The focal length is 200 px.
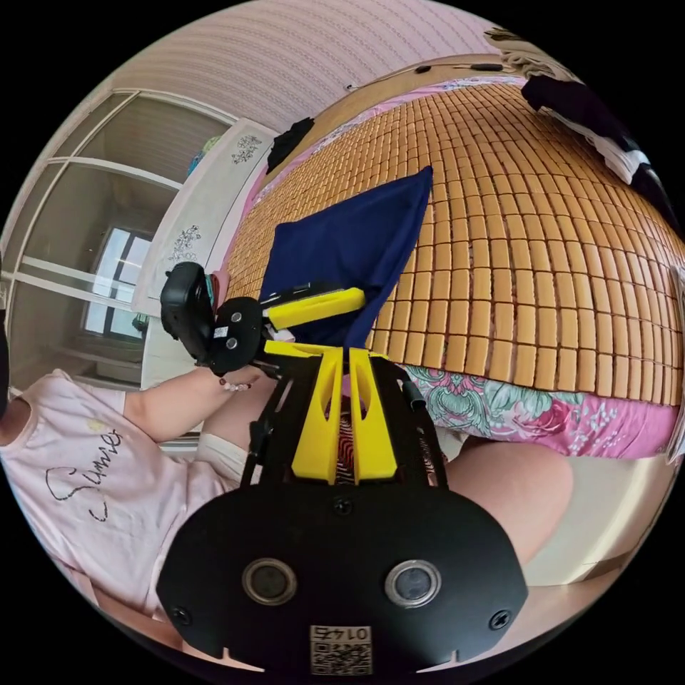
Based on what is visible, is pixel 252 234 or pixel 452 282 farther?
pixel 252 234

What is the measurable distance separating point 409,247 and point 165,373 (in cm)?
167.6

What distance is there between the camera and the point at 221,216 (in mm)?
1098

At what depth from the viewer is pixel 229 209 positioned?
111.8 cm

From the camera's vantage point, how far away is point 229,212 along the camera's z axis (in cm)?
112.2

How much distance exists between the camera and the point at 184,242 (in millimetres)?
988

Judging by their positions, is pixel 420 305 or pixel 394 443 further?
pixel 420 305

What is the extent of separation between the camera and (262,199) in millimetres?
928

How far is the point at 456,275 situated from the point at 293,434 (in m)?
0.235

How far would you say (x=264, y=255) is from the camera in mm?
619

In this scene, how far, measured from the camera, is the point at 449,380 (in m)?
0.201

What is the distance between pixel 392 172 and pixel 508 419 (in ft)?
1.497

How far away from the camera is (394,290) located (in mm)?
257

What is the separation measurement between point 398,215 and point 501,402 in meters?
0.290

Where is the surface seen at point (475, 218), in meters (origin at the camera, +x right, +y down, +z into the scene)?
(0.168, -0.168, 0.191)

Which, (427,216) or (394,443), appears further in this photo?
(427,216)

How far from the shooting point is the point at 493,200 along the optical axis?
175mm

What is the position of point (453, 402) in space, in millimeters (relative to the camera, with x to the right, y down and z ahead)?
(119, 57, 196)

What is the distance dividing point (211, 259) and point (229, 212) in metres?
0.383

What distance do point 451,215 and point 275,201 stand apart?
33.07 inches

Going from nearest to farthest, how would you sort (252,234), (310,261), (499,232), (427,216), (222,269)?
(499,232)
(427,216)
(310,261)
(252,234)
(222,269)

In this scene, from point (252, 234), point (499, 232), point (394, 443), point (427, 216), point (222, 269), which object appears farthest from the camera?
point (222, 269)

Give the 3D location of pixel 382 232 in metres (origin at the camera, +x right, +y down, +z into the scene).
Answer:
(0.060, -0.185, 0.280)
